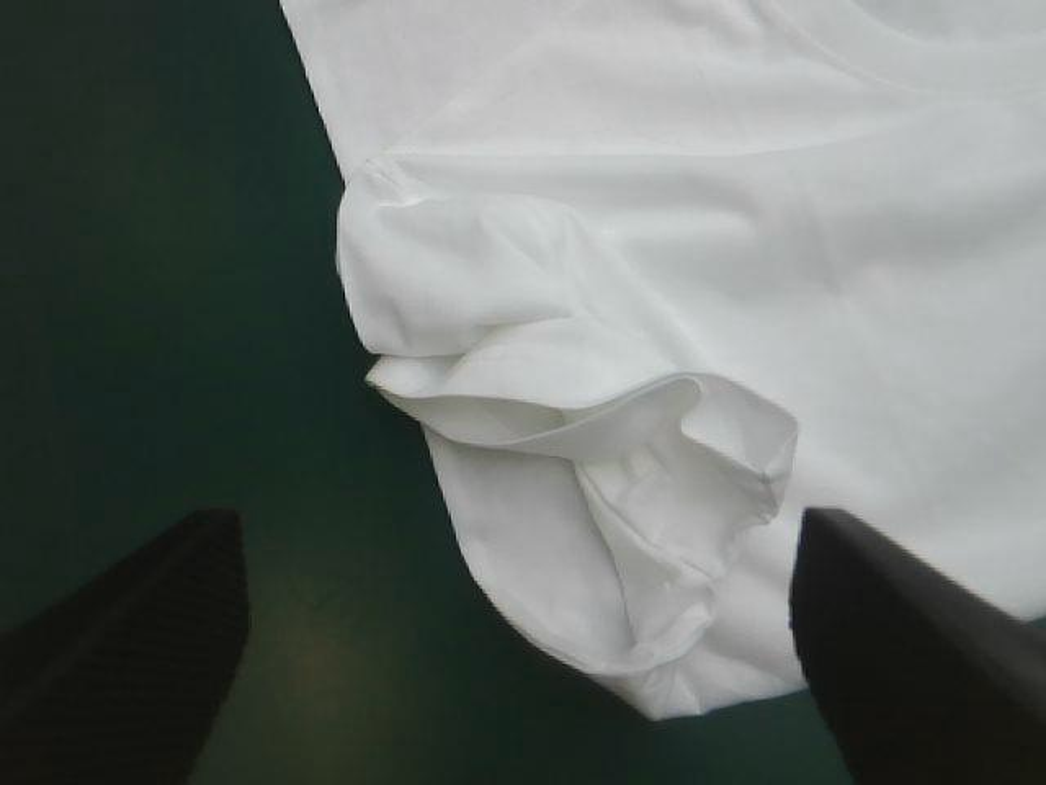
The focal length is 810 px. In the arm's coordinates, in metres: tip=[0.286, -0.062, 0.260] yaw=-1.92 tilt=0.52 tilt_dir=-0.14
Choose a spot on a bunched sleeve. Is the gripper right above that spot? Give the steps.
Bunched sleeve: at (605, 426)
Where the gripper would land: (579, 505)
Error right in the picture ≈ 0.011 m
Error up in the picture ≈ 0.028 m
Picture right, in the arm's axes = (cos(yaw), sin(yaw)) = (cos(-1.92), sin(-1.92)) = (-0.342, -0.940)
Picture up, in the arm's axes = (-sin(yaw), cos(yaw)) = (0.940, -0.342)
Move = error right × picture right + error up × picture up = 0.011 × (-0.342, -0.940) + 0.028 × (0.940, -0.342) = (0.023, -0.020) m
New position = tip + move = (0.286, -0.062) + (0.023, -0.020) = (0.309, -0.082) m
Length of the move = √(0.023² + (-0.020)²) = 0.030 m
Lined up (within 0.02 m)? 0.030 ≥ 0.02, so no
